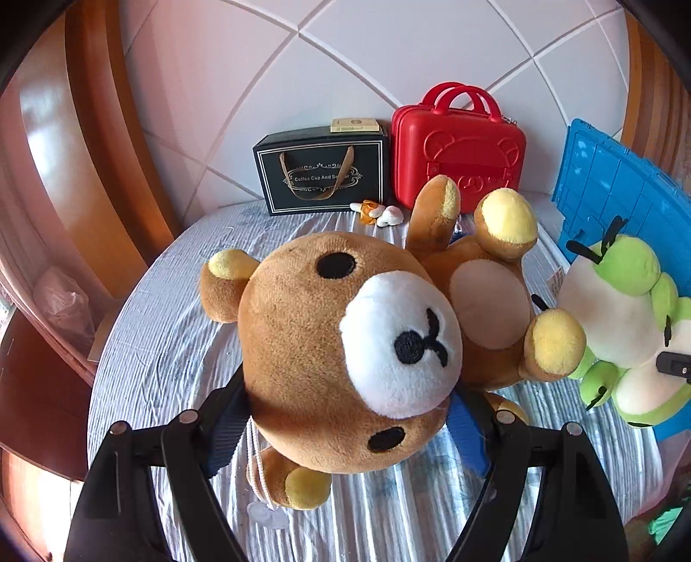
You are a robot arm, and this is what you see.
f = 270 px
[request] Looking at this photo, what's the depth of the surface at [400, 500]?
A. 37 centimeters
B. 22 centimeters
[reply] B
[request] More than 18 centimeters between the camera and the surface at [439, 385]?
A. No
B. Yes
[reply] A
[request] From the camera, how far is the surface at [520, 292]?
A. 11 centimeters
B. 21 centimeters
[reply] A
